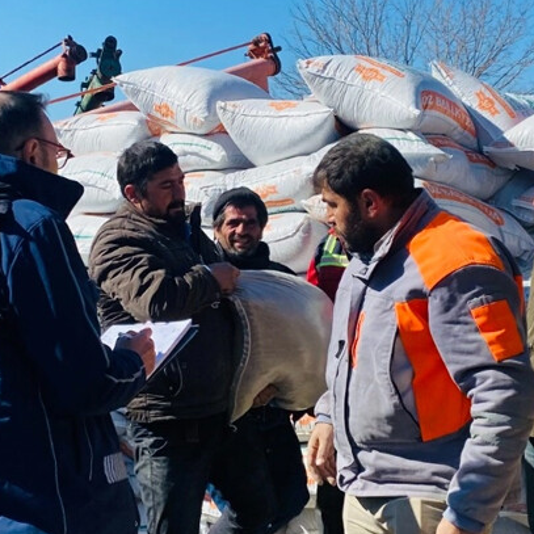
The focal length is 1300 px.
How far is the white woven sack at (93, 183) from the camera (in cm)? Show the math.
Endpoints: (60, 174), (116, 174)
True size ≈ 27.3 cm
Apparent size = 116 - 60 = 56 px
Distance = focal length * true size / apparent size = 1300 * 27.3 / 56 = 633.8 cm
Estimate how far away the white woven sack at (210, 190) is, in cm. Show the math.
Endpoints: (185, 185), (237, 185)
True size ≈ 24.4 cm
Apparent size = 237 - 185 = 52 px
Distance = focal length * true size / apparent size = 1300 * 24.4 / 52 = 610.0 cm
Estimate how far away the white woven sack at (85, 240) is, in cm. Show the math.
Endpoints: (88, 214), (88, 263)
True size ≈ 22.7 cm
Apparent size = 263 - 214 = 49 px
Distance = focal length * true size / apparent size = 1300 * 22.7 / 49 = 602.2 cm
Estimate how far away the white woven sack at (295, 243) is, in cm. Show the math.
Endpoints: (265, 227), (314, 254)
True size ≈ 23.0 cm
Apparent size = sqrt((314 - 265)^2 + (254 - 227)^2) = 56 px
Distance = focal length * true size / apparent size = 1300 * 23.0 / 56 = 533.9 cm
